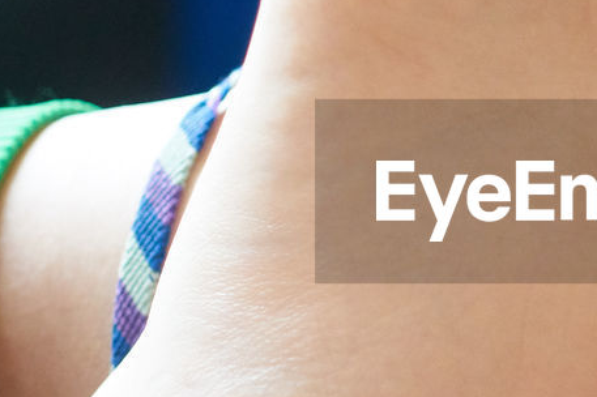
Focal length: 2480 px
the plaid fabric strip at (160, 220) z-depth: 38.3 cm
